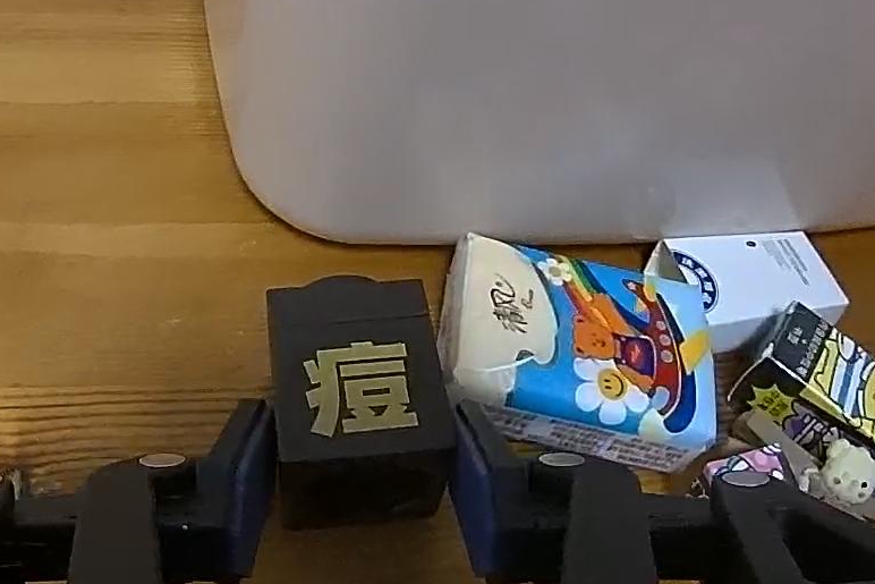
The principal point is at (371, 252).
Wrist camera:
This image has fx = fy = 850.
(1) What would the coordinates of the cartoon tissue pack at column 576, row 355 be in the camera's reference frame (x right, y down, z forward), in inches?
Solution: [1.8, 1.2, 7.1]
